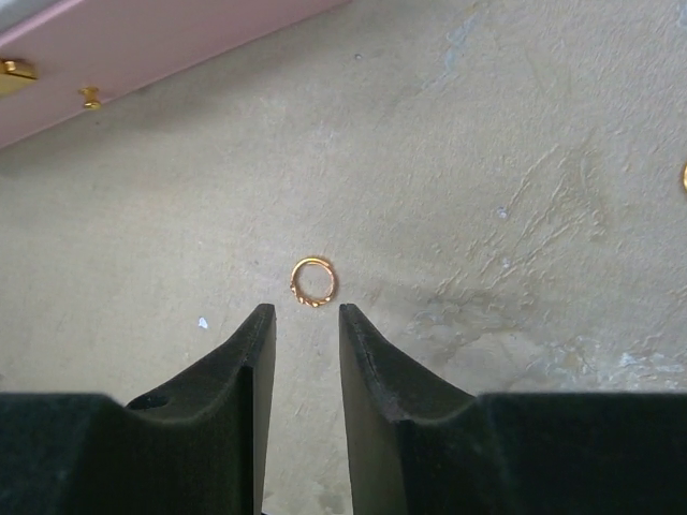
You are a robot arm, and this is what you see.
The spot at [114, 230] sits 22.7 centimeters from the camera.
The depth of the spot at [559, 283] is 17.7 centimeters.
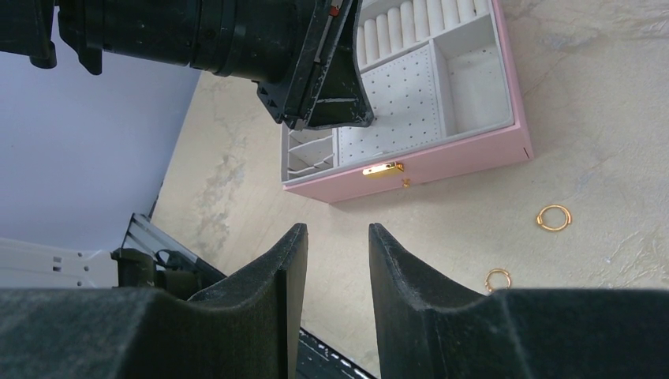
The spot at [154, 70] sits 67.3 centimeters from the camera.
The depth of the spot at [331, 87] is 25.5 centimeters.
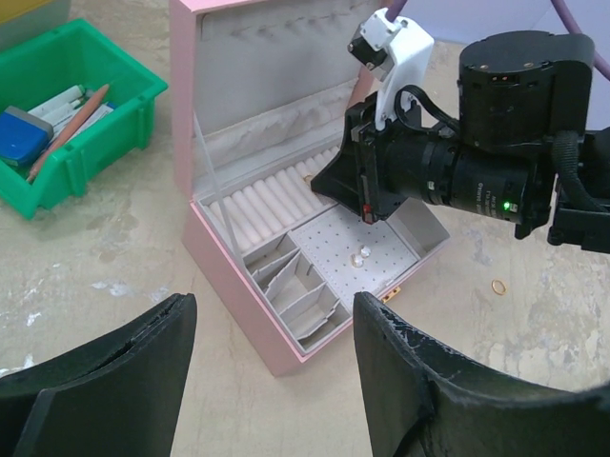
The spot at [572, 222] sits 24.6 centimeters from the camera.
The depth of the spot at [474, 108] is 24.6 centimeters.
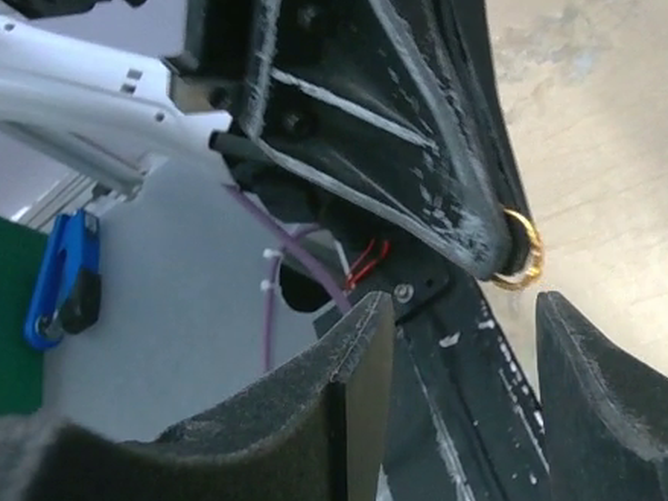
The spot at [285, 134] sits 19.0 centimeters from the camera.
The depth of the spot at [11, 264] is 78.0 centimeters.
